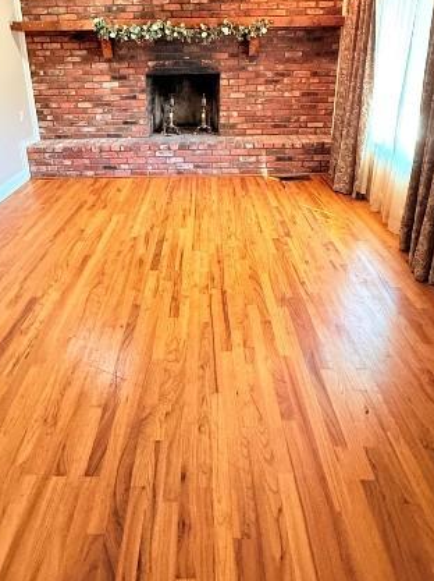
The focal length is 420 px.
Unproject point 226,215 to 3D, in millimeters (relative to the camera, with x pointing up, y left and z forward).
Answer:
(679, -73, 3524)

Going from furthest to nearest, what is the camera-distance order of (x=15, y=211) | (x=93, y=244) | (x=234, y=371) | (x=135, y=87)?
1. (x=135, y=87)
2. (x=15, y=211)
3. (x=93, y=244)
4. (x=234, y=371)

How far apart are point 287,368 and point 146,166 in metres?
3.21

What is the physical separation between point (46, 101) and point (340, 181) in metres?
3.41

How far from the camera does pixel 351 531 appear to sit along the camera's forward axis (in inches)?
55.9

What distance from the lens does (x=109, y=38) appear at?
3.94m

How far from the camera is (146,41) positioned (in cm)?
413

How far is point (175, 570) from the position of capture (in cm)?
132

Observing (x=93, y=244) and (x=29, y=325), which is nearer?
(x=29, y=325)

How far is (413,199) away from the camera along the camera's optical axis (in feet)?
8.75

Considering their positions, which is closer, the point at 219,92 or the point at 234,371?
the point at 234,371

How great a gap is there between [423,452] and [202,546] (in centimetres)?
83

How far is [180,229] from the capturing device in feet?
10.8

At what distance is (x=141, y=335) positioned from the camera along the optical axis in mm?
2171

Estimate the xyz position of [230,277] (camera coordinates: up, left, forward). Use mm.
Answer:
(112, -77, 2642)

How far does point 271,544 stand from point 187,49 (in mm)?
4452

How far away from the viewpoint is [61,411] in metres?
1.77

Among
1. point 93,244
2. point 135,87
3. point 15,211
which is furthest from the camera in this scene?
point 135,87

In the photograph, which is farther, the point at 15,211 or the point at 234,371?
the point at 15,211

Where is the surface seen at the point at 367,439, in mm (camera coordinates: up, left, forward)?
(-505, -542, 1685)

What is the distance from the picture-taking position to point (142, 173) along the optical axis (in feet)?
14.7

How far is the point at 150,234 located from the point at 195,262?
0.59m

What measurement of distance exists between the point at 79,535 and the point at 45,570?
11 cm
